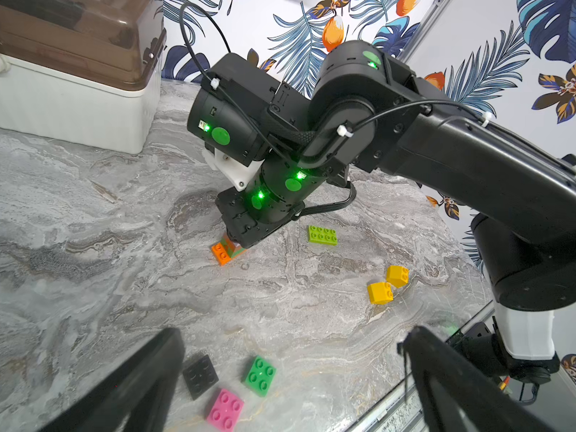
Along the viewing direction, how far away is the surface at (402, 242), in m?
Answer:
approx. 0.598 metres
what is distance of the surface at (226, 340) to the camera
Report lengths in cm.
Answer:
approx. 34.6 centimetres
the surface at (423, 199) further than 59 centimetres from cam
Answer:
yes
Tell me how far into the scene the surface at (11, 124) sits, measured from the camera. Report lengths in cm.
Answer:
approx. 36.2 centimetres
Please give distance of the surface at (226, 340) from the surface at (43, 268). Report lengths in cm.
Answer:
approx. 24.0 centimetres
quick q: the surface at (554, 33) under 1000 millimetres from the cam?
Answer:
yes
